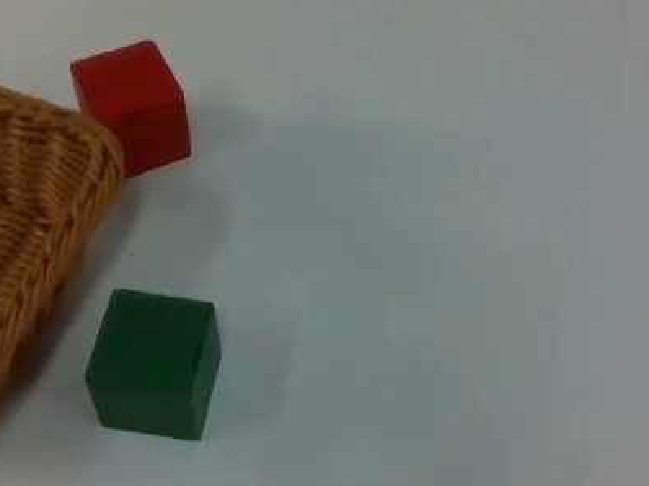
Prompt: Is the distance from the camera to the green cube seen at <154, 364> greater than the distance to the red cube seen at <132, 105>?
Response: no

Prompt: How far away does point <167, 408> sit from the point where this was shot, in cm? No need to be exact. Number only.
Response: 44

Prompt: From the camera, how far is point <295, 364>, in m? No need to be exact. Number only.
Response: 0.49

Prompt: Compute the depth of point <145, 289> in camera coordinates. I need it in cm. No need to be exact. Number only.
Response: 52

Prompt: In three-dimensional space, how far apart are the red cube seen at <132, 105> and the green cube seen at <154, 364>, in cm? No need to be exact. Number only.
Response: 16

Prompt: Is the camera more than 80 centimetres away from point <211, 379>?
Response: no

